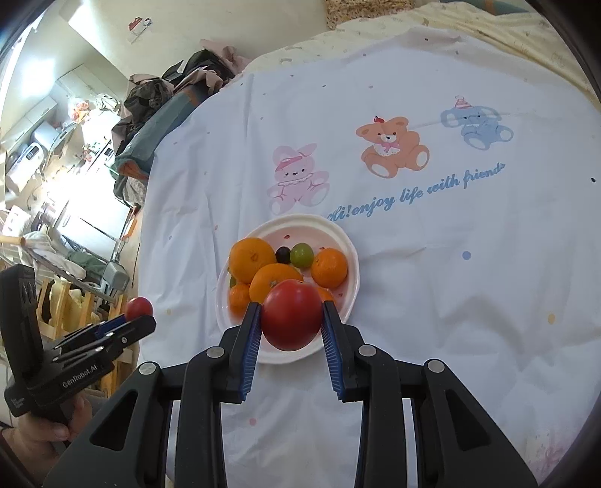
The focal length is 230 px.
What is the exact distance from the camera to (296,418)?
0.200 m

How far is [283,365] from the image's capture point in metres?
0.239

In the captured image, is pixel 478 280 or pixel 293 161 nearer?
pixel 478 280

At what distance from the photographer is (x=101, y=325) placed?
16.1 centimetres

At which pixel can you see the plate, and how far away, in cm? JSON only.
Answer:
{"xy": [347, 240], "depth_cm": 25.8}

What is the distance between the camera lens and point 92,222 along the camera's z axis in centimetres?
175.6

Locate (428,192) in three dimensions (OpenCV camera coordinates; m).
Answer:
(0.169, -0.070, 0.244)

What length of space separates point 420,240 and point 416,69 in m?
0.440

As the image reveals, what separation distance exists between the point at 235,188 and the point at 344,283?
0.928ft

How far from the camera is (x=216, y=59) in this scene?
0.878 m

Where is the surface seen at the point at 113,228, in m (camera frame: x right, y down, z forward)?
(-1.960, -0.231, 1.993)

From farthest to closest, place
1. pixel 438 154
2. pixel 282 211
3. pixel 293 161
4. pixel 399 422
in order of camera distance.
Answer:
pixel 293 161, pixel 282 211, pixel 438 154, pixel 399 422

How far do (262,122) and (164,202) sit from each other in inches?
11.49

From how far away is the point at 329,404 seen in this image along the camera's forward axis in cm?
19.3

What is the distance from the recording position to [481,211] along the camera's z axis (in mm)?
196

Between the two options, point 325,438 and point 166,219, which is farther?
point 166,219

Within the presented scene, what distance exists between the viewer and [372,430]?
42 millimetres

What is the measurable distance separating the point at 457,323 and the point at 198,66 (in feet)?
4.514
